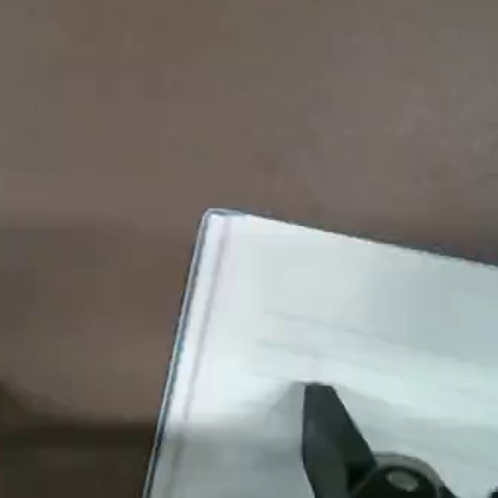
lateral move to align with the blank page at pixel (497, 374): right by 8.8 cm
